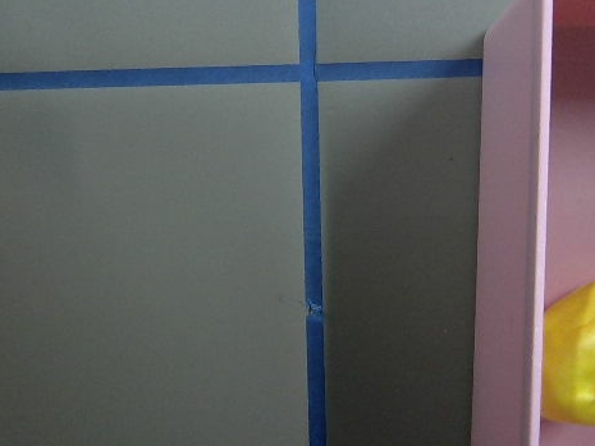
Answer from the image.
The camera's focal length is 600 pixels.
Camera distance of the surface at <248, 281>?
I'd say 33.9 centimeters.

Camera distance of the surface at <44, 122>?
I'd say 32.9 centimeters.

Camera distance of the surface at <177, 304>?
I'd say 34.0 centimeters.

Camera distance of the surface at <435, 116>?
I'd say 33.0 centimeters.

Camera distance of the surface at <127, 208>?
I'd say 33.5 centimeters.

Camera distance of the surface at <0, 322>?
I'd say 34.1 centimeters.

